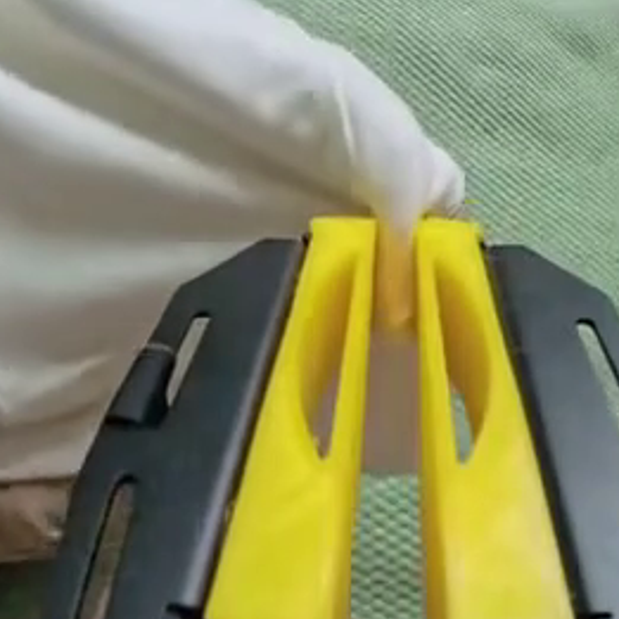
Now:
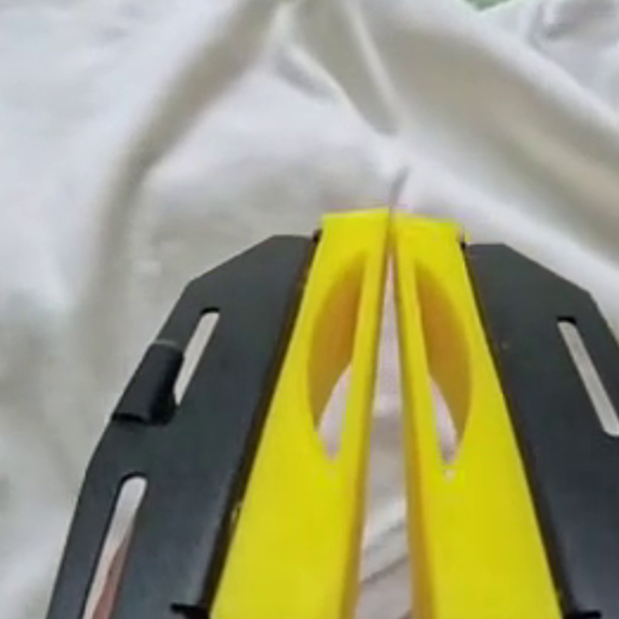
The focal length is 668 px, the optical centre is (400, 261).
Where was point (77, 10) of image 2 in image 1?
[395, 82]
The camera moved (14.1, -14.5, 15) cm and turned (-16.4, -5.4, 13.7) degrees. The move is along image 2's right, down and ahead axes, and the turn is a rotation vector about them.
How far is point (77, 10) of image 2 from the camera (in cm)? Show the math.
Match in image 1: (395, 82)
Lens distortion: too large to triangulate
Estimated depth ≈ 27.4 cm
